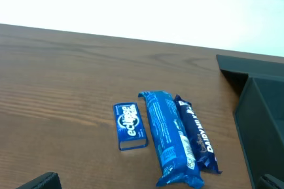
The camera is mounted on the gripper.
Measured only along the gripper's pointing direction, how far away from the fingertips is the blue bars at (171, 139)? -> Still 15.0cm.
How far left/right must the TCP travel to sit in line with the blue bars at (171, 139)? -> 1.9cm right.
